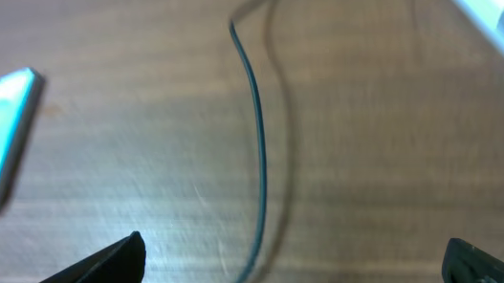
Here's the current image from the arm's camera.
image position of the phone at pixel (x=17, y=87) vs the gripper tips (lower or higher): Higher.
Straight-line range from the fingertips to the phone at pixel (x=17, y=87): 31.2 cm.
